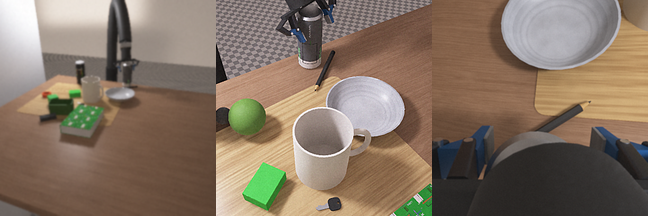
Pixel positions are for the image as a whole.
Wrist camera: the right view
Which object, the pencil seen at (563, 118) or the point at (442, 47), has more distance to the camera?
the point at (442, 47)
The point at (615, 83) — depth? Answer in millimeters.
230 millimeters
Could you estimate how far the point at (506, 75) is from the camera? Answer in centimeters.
25.0 centimeters
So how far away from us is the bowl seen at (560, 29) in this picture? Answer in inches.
10.1 inches
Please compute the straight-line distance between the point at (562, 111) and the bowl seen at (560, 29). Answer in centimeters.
12.2 centimeters
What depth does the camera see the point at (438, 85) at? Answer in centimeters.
25.7 centimeters
